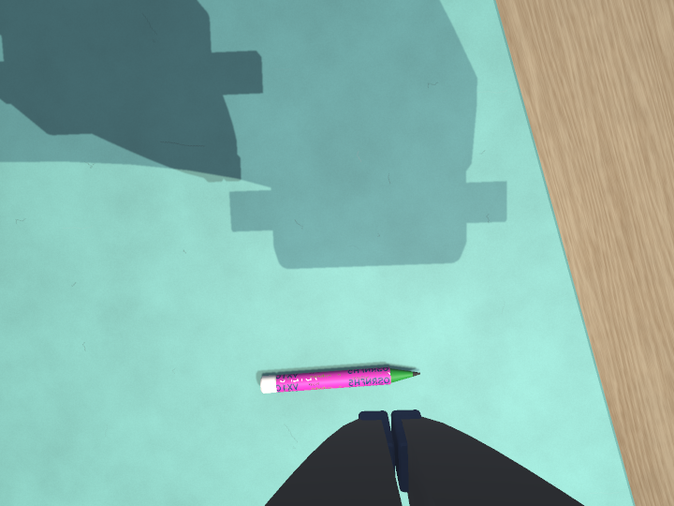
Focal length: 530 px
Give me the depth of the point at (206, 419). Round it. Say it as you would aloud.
Thirteen inches

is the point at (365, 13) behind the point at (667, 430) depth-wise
Nope

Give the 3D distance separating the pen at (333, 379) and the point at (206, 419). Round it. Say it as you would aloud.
Three inches

